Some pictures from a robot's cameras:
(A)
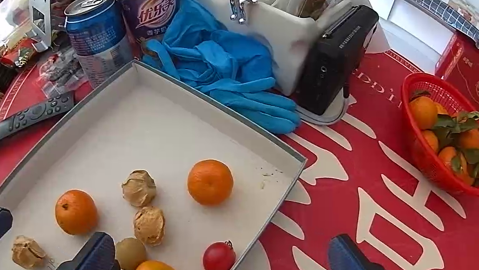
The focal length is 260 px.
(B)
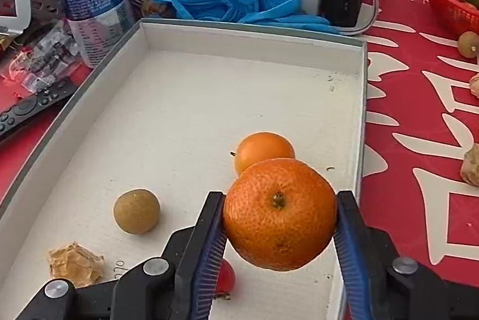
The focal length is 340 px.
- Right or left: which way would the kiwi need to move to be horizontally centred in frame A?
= right
